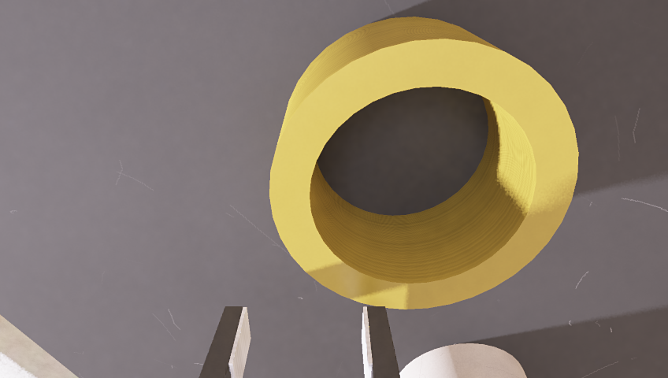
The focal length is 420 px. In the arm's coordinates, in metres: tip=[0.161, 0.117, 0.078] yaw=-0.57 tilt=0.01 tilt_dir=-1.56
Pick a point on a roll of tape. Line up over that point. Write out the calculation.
Roll of tape: pixel (454, 229)
Where the gripper would land: (311, 236)
Error right in the image ≈ 0.061 m
Error up in the image ≈ 0.019 m
Image right, in the arm's axes = (cos(yaw), sin(yaw)) = (cos(-0.57), sin(-0.57)) = (0.842, -0.540)
Image up, in the arm's axes = (-sin(yaw), cos(yaw)) = (0.540, 0.842)
Move = error right × image right + error up × image up = 0.061 × (0.842, -0.540) + 0.019 × (0.540, 0.842) = (0.062, -0.017) m
Goal = tip + move = (0.161, 0.117) + (0.062, -0.017) = (0.223, 0.100) m
Length of the move = √(0.062² + (-0.017)²) = 0.064 m
Lined up already (within 0.02 m)? 0.064 ≥ 0.02, so no
